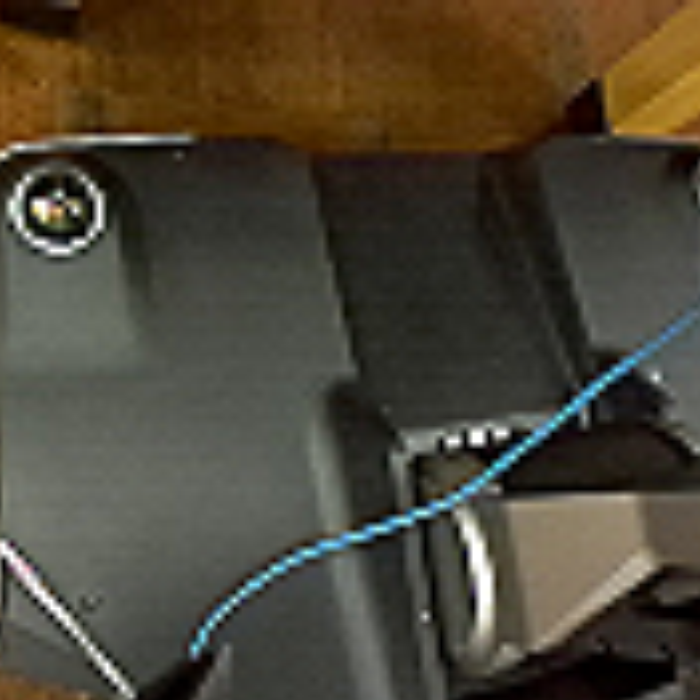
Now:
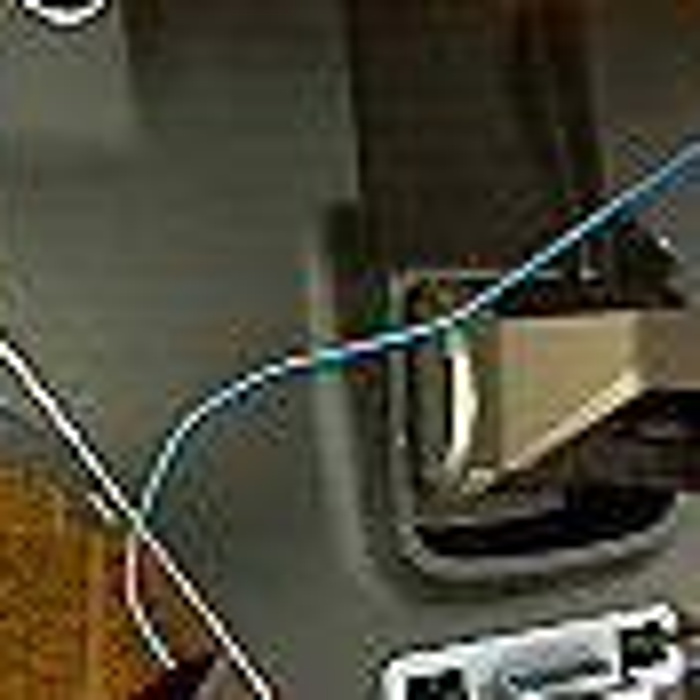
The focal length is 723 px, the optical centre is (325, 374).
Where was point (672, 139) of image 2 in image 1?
[641, 276]
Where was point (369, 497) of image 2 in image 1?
[400, 678]
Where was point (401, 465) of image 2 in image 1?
[428, 640]
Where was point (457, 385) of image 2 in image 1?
[473, 561]
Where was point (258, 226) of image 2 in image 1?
[260, 415]
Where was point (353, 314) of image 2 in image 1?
[361, 488]
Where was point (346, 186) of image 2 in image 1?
[339, 362]
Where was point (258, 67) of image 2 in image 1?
[246, 266]
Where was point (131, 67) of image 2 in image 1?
[127, 283]
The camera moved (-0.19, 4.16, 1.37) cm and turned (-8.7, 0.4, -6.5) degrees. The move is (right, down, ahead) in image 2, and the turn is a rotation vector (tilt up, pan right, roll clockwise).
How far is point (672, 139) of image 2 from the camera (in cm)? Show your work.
In image 1: (641, 276)
Lens distortion: small
Corrected for the turn = (641, 276) rotated by (8.7, -0.4, 6.5) degrees = (660, 199)
Parallax in y = 199 - 139 = 60 px
Pixels from centre = 199 - 374 = -175 px
Depth = (focal length · move down - pixels from centre · move ahead) / parallax = (723 · 4.16 - (-175) · 1.37) / 60 = (3007.68 - (-239.75)) / 60 = 3247.43 / 60 = 54.1 cm
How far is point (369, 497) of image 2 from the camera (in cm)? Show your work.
In image 1: (400, 678)
Lens distortion: small
Corrected for the turn = (400, 678) rotated by (8.7, -0.4, 6.5) degrees = (364, 562)
Parallax in y = 562 - 497 = 65 px
Pixels from centre = 562 - 374 = 188 px
Depth = (focal length · move down - pixels from centre · move ahead) / parallax = (723 · 4.16 - 188 · 1.37) / 65 = (3007.68 - 257.56) / 65 = 2750.12 / 65 = 42.3 cm
